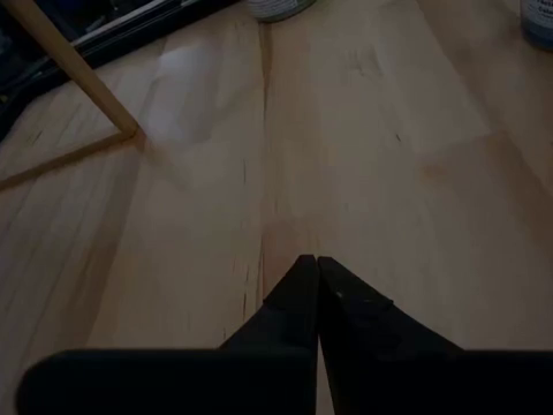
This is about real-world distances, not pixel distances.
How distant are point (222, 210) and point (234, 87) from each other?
14.4cm

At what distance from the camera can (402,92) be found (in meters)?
0.238

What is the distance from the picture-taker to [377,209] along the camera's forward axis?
19.0cm

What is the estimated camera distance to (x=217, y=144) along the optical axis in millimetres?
287

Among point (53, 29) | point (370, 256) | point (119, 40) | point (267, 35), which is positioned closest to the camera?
point (370, 256)

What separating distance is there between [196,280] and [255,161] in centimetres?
9.0

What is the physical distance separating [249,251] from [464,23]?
21.8cm

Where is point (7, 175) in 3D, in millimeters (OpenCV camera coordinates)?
(-282, -33, 397)

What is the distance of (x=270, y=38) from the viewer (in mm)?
363

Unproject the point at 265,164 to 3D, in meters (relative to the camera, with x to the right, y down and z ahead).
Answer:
(-0.007, -0.029, 0.249)

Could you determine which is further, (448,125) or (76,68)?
(76,68)

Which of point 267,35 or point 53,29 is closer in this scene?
point 53,29

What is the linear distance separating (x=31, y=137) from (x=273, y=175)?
36.8 cm

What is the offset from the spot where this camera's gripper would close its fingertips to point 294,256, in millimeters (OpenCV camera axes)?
(-4, 5, 84)

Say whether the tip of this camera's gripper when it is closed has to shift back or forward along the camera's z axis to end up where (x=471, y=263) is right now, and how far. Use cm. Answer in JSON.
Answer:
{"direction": "forward", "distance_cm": 4.5}

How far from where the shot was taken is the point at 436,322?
0.145 meters

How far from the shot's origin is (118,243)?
0.261 metres

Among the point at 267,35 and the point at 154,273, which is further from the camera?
the point at 267,35

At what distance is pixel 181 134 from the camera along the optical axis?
1.040 feet

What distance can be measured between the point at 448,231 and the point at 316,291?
0.111m

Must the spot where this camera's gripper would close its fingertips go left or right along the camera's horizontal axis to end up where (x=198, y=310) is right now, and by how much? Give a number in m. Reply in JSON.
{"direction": "left", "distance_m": 0.054}

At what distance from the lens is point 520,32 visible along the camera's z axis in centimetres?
22.8

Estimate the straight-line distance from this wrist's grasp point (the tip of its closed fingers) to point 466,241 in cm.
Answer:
8.7

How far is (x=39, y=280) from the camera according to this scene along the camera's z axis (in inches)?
10.67

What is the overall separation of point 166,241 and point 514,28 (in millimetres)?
262

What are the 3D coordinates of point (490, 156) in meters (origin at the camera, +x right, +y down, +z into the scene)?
(0.107, -0.026, 0.182)

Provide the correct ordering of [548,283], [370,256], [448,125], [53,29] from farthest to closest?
[53,29] → [448,125] → [370,256] → [548,283]
